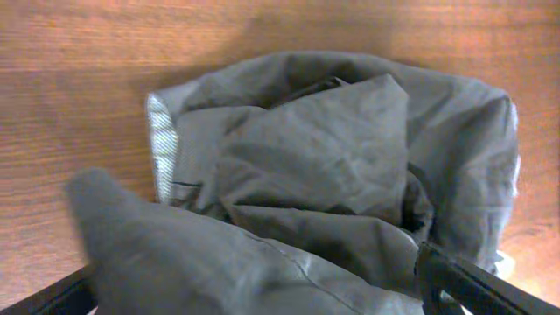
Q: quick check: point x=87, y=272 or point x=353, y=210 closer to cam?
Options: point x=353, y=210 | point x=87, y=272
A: point x=87, y=272
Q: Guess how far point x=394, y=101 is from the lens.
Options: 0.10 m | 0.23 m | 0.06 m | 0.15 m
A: 0.23 m
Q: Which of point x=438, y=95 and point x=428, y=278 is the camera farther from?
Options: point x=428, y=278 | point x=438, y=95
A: point x=438, y=95
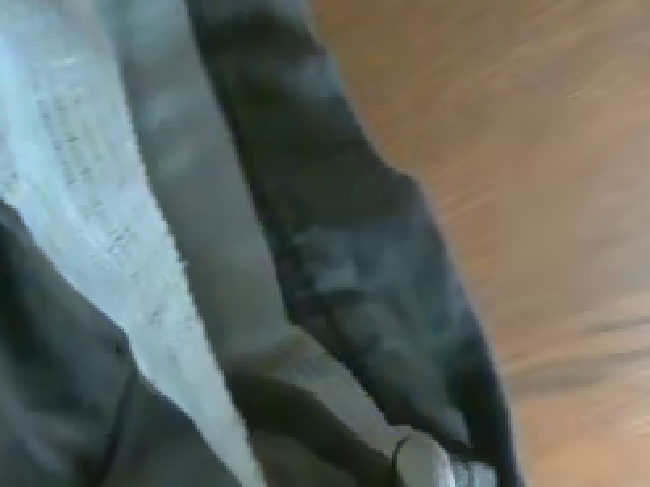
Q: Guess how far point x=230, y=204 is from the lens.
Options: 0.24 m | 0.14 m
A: 0.24 m
